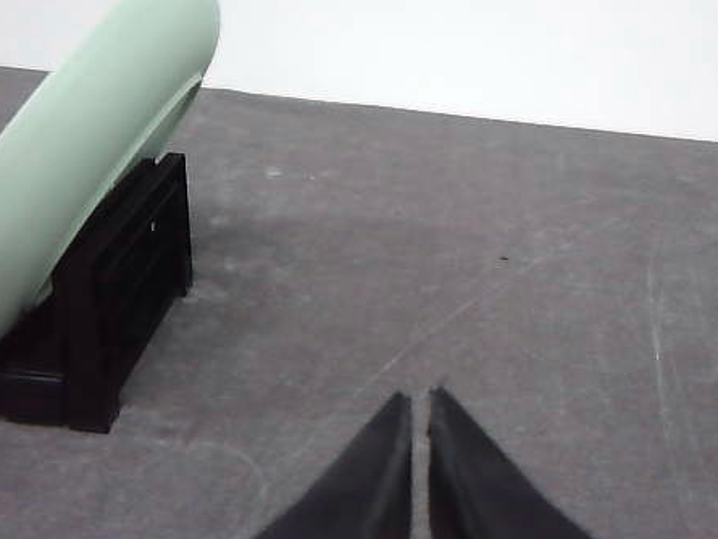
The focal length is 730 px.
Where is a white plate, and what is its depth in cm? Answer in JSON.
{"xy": [105, 113], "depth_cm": 23.6}
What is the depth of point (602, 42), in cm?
68.5
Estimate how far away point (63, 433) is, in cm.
29.7
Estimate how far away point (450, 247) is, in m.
0.470
